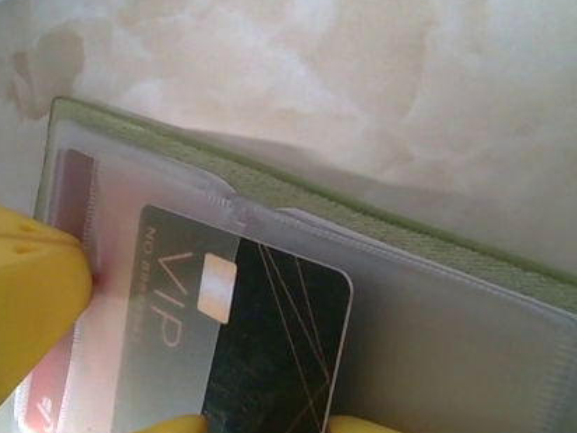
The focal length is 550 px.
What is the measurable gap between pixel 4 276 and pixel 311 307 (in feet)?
0.220

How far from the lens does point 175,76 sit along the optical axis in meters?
0.127

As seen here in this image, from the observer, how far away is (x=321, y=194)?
105 millimetres

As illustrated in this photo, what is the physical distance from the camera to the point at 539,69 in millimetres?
81

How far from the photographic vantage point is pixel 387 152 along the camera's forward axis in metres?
0.096

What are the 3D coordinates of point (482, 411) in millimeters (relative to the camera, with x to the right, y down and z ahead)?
(31, 31, 88)

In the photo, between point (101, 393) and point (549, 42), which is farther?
point (101, 393)

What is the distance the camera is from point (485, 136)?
8.7 cm

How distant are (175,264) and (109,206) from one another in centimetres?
4.4

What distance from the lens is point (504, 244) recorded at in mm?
86

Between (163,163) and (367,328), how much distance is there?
62mm

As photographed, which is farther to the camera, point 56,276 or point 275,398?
point 56,276

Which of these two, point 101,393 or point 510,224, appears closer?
point 510,224

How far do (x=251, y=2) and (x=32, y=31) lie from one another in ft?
0.282

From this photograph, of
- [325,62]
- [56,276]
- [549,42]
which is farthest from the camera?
[56,276]

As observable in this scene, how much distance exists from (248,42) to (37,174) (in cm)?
8.9

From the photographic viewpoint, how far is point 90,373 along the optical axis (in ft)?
0.470

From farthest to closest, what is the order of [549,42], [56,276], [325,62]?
1. [56,276]
2. [325,62]
3. [549,42]

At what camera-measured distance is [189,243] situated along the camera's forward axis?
104mm

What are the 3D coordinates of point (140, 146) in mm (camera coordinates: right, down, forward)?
(-36, -17, 135)

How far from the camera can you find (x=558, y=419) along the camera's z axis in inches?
3.22

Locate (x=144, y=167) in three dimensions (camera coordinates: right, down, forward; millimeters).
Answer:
(-35, -12, 133)
